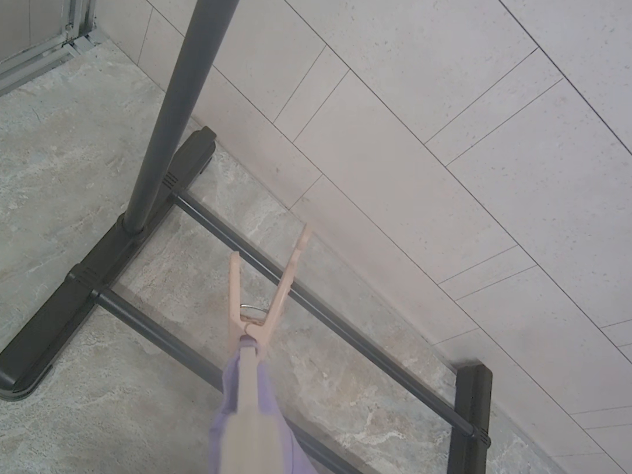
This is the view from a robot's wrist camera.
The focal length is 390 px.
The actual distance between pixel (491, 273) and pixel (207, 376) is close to 41.5 centimetres.
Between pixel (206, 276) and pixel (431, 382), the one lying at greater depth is pixel (431, 382).
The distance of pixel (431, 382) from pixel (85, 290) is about 50.6 centimetres.
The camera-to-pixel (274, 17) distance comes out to 52.4 centimetres.
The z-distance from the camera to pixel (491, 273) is 59.0 centimetres.
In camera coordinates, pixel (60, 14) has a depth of 46.4 centimetres.
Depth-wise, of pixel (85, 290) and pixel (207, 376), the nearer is pixel (85, 290).
